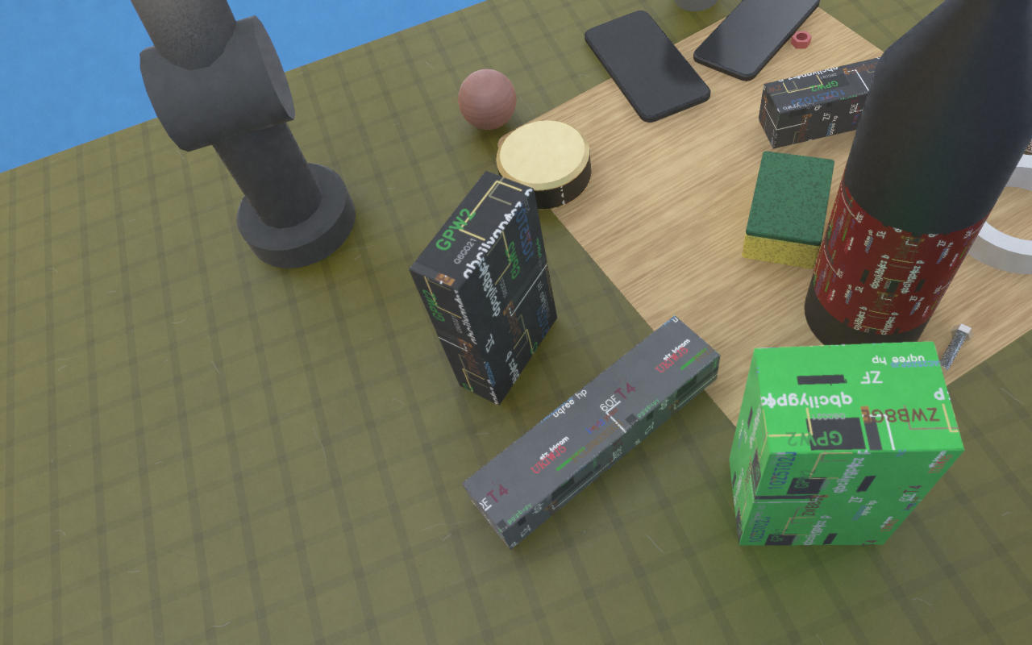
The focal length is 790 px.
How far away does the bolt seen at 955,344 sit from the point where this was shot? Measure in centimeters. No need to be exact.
58
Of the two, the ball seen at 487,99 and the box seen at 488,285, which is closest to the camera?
box
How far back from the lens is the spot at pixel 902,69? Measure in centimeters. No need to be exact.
41
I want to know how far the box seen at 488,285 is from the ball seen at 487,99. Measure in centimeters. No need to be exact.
29
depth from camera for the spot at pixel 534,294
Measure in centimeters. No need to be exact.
59
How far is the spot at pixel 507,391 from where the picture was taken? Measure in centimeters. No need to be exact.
62
